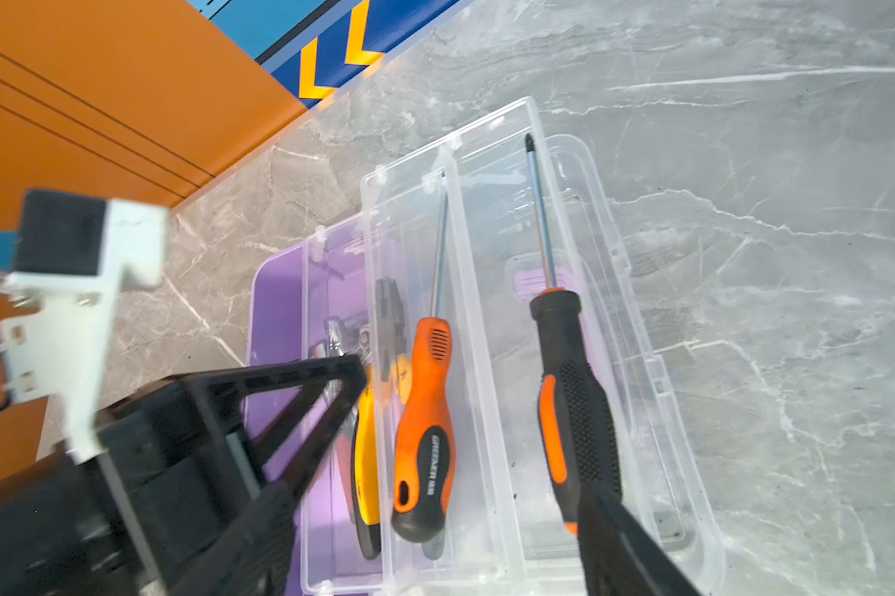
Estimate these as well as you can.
Query: If the wrist rolled 180 degrees so the camera is upside down, would the orange screwdriver located at (426, 437) show up to the right or left of the black-and-orange screwdriver located at (572, 405)?
Result: Right.
Query: If the black-and-orange screwdriver located at (572, 405) and the orange screwdriver located at (426, 437) traded places in a tray, with the orange screwdriver located at (426, 437) moving to where the black-and-orange screwdriver located at (572, 405) is, which way in the image would the orange screwdriver located at (426, 437) move, right or left?
Result: Right.
